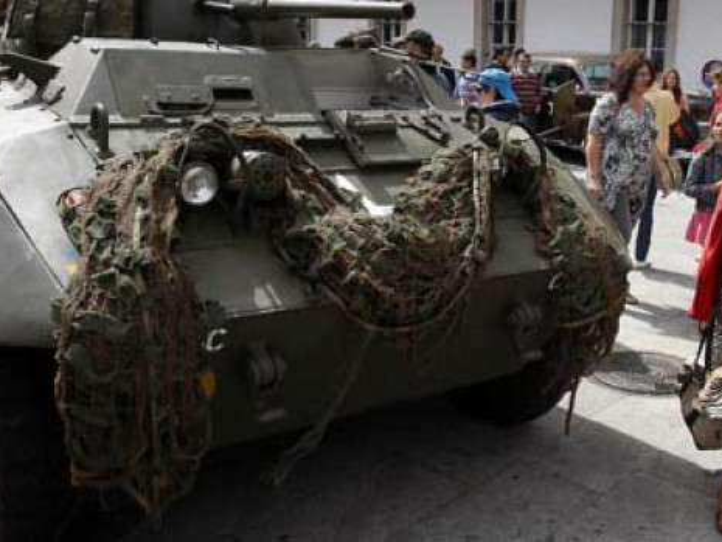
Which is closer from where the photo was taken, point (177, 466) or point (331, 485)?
point (177, 466)

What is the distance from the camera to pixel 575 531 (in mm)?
3748

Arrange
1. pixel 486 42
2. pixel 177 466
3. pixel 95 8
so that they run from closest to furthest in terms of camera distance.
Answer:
1. pixel 177 466
2. pixel 95 8
3. pixel 486 42

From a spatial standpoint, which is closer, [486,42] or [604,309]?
[604,309]

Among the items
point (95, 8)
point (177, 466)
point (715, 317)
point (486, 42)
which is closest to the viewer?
point (177, 466)

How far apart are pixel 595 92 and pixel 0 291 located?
1390 centimetres

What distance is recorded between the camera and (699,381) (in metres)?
3.87

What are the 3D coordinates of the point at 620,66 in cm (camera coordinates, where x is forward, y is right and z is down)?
(651, 167, -133)

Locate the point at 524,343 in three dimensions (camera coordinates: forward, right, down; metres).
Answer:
(3.79, 0.61, 0.27)

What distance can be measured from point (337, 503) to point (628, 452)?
1.34 metres

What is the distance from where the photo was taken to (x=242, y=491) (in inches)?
166

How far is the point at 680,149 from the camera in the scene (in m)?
13.7

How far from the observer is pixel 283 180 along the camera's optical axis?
3.36 meters

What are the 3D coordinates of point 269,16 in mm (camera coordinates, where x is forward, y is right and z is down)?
(5194, -448, -1262)

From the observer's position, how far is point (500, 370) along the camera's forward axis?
3.91 m

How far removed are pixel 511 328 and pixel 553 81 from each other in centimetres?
1281

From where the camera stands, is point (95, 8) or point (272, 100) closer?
point (272, 100)

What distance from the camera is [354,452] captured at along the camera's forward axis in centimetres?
454

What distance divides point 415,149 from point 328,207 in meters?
0.84

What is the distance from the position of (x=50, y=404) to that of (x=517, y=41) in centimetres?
1793

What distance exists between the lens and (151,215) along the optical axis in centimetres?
309

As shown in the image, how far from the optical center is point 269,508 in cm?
404

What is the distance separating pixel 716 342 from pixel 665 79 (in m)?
9.16
